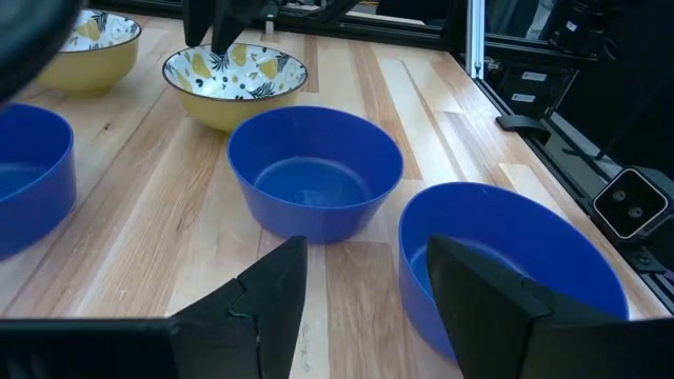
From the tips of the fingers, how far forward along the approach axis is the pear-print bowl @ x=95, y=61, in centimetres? Along the gripper's pointing direction, the pear-print bowl @ x=95, y=61 lies ahead of the fingertips by 22 centimetres.
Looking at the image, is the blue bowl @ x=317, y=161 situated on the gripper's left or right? Relative to the end effector, the blue bowl @ x=317, y=161 falls on the left.
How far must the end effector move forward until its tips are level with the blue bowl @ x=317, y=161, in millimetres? Along the gripper's pointing direction, the blue bowl @ x=317, y=161 lies ahead of the fingertips by 192 millimetres.
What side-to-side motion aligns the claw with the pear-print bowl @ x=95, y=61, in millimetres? In the left-right direction, the pear-print bowl @ x=95, y=61 is displaced from the claw by 227 millimetres to the left.
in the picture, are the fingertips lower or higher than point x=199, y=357 The fingertips are higher in the picture.
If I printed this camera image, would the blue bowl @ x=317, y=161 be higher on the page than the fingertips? Yes.
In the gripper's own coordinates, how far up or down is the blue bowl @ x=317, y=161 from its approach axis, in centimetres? The up/down offset of the blue bowl @ x=317, y=161 from the tool axis, in the gripper's own frame, is 2 centimetres down.
